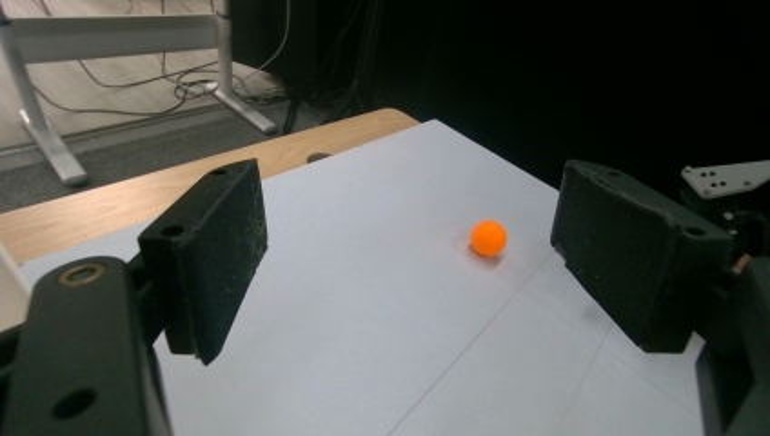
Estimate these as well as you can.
Question: Would you mind estimating how wide the orange ball is?
Answer: about 37 millimetres

Question: Work out how far the orange ball is from the camera's viewpoint.
Answer: about 433 millimetres

